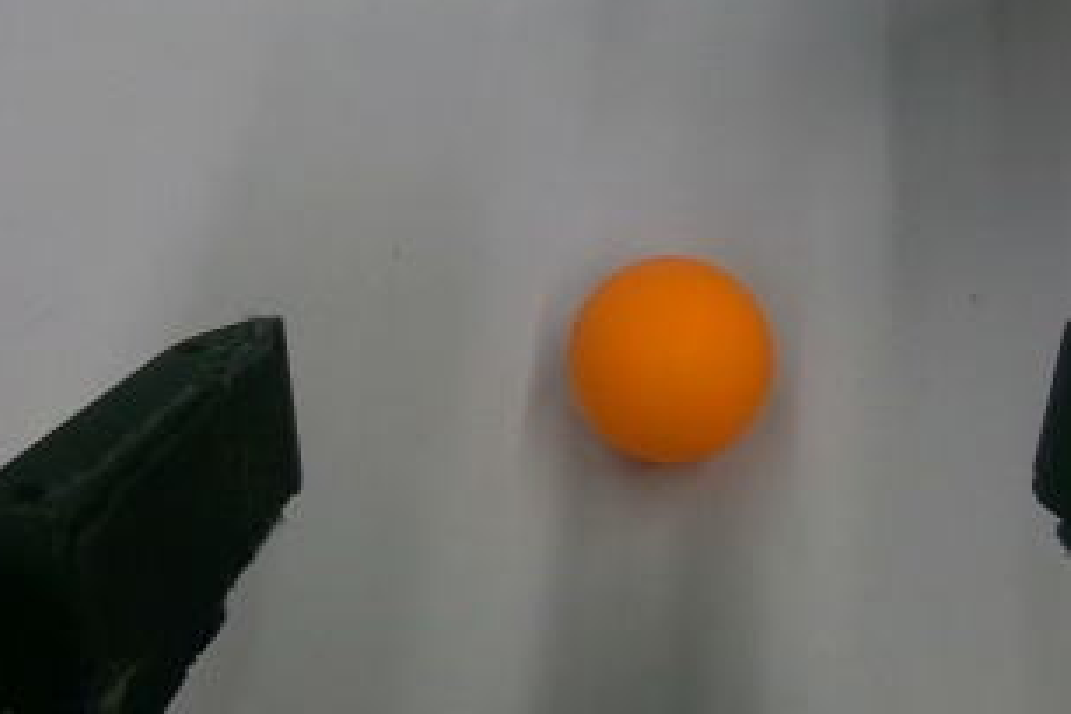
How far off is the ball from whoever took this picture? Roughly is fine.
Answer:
Approximately 13 centimetres
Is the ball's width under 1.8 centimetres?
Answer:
No
